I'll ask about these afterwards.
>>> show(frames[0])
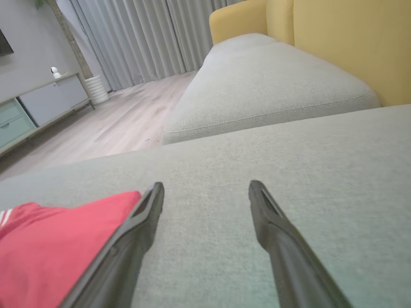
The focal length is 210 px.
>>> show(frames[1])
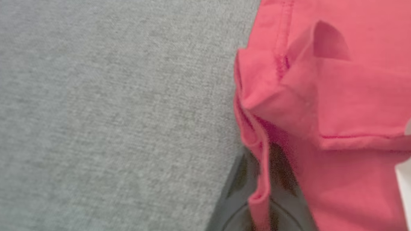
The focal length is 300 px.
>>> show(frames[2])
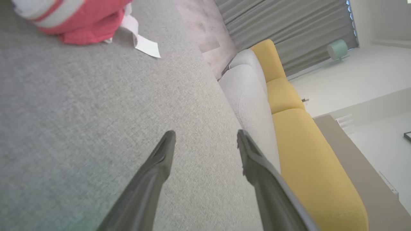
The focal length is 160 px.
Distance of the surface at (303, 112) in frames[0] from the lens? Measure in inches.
19.3 inches
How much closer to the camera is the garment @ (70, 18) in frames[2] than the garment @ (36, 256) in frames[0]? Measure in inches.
2.6 inches
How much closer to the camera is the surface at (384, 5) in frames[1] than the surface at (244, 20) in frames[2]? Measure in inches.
114.5 inches
